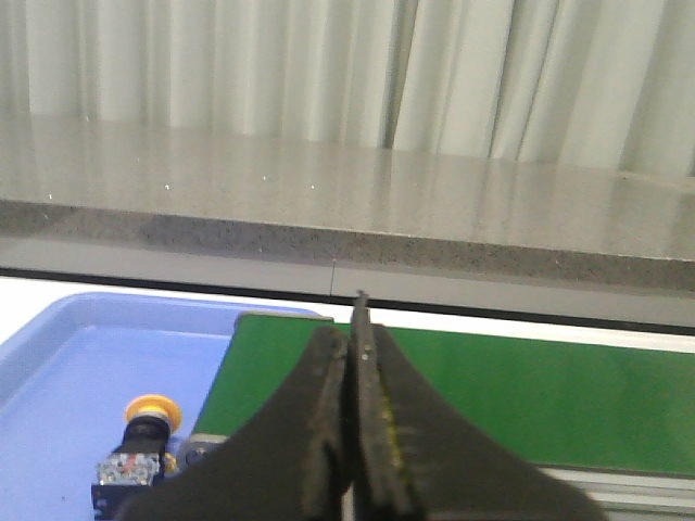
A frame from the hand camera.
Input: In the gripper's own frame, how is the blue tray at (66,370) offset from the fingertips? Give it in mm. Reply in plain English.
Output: The TCP reaches the blue tray at (66,370) after a tool-frame translation of 232mm to the left, 191mm down and 292mm forward.
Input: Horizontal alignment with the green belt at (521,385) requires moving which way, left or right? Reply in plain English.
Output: Relative to my fingers, the green belt at (521,385) is on my right.
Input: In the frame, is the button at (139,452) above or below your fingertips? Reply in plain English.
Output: In the frame, the button at (139,452) is below the fingertips.
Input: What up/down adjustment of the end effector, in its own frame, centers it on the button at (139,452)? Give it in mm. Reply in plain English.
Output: The TCP, moving up or down in gripper coordinates to center on the button at (139,452), needs to go 171mm down.
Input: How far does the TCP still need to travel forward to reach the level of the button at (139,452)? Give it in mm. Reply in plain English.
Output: The axial distance from the jaws to the button at (139,452) is 174mm.
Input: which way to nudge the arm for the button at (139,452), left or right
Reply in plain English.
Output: In this image, the button at (139,452) sits on the gripper's left.
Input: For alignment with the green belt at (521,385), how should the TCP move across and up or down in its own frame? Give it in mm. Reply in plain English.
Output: The sideways and vertical offset from the gripper's axis to the green belt at (521,385) is 128mm to the right and 161mm down.
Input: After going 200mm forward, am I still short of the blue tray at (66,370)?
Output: Yes.
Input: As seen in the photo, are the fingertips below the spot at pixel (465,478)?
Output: No.
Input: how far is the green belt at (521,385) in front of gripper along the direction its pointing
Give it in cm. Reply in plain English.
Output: Along the gripper's pointing direction, the green belt at (521,385) lies ahead of the fingertips by 22.5cm.
